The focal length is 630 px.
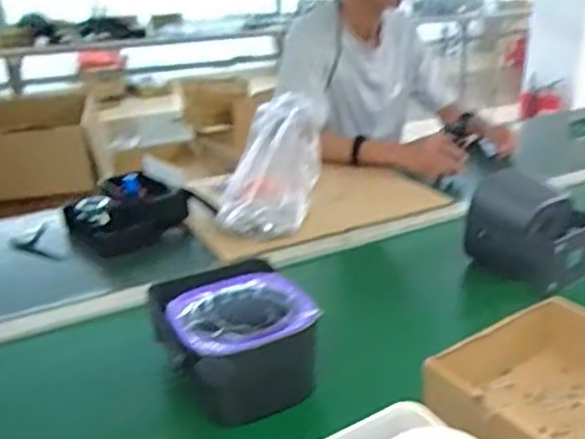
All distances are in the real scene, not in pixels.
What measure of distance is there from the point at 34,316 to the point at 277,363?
0.415 meters

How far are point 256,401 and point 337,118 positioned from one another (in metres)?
1.002

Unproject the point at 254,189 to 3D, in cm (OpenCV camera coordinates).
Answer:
(-5.9, -4.9, 108.4)

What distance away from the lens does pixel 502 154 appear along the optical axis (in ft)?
4.512

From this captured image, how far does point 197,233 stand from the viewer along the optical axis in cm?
110.0

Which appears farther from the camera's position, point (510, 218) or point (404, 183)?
point (404, 183)

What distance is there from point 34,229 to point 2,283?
0.515 feet

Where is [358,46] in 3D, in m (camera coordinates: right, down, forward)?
(0.160, -0.402, 1.492)

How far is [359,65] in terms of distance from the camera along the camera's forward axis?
1.511 meters

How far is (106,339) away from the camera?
31.08 inches

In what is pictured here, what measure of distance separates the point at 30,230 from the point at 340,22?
789 millimetres

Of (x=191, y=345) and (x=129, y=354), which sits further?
(x=129, y=354)

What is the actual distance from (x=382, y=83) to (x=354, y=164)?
316mm

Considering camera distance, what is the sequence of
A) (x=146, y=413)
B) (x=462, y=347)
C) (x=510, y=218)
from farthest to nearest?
(x=510, y=218) > (x=146, y=413) > (x=462, y=347)

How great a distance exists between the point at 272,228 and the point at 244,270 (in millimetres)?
278

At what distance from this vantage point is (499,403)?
2.005 feet

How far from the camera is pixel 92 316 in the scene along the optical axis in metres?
0.871

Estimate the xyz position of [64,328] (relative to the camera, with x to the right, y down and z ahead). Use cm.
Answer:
(-28.8, 14.2, 84.5)

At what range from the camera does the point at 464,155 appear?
4.105 feet

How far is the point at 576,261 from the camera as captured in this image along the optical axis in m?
0.845

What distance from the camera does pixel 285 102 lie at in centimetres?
107.0

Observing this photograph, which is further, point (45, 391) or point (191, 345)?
point (45, 391)

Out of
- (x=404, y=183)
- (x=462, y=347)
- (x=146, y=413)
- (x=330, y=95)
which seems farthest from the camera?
(x=330, y=95)
